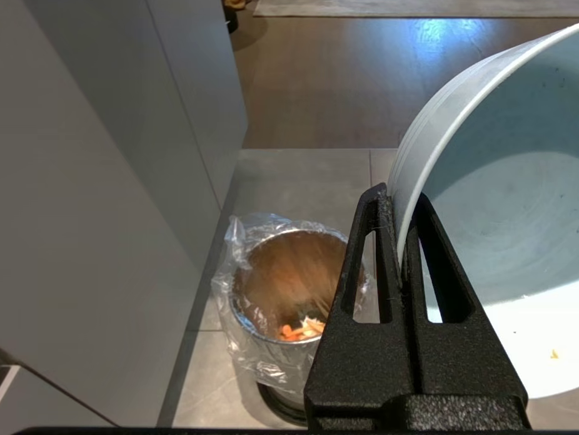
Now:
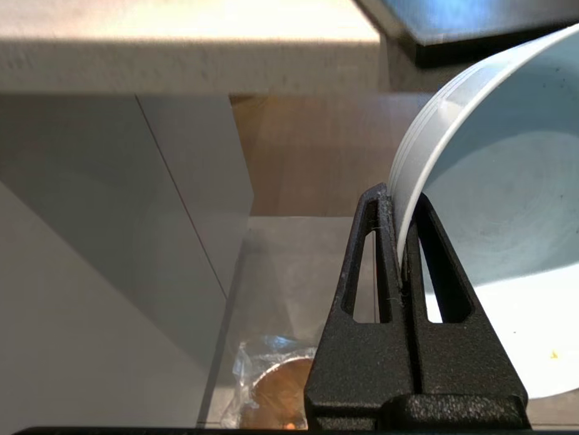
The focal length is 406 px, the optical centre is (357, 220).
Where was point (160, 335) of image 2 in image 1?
[149, 200]
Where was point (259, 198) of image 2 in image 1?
[254, 133]
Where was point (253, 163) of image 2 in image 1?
[248, 103]
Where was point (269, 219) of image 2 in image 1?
[264, 151]
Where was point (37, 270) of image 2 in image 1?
[13, 39]
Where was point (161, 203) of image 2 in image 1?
[151, 62]
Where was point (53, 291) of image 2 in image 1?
[31, 74]
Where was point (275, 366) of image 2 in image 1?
[269, 238]
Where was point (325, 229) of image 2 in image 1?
[322, 160]
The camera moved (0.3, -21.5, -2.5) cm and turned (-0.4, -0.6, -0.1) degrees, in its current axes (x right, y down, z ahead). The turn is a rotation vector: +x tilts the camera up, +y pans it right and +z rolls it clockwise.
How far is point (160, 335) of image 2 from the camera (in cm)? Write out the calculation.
Match in image 1: (149, 200)
Lens distortion: small
Corrected for the turn = (149, 200) rotated by (0.4, 0.6, 0.1) degrees = (154, 197)
Shift in y = 197 - 335 = -138 px
Pixels from centre = 197 - 220 = -23 px
Depth = (focal length * move down - pixels from centre * move ahead) / shift = (406 * (-21.5) - (-23) * (-2.5)) / (-138) = (-8729 - 57.5) / (-138) = -8786.5 / (-138) = 63.7 cm
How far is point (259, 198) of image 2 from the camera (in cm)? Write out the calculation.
Match in image 1: (254, 133)
Lens distortion: small
Corrected for the turn = (254, 133) rotated by (0.4, 0.6, 0.1) degrees = (259, 130)
Shift in y = 130 - 198 = -68 px
Pixels from centre = 130 - 220 = -90 px
Depth = (focal length * move down - pixels from centre * move ahead) / shift = (406 * (-21.5) - (-90) * (-2.5)) / (-68) = (-8729 - 225) / (-68) = -8954 / (-68) = 131.7 cm
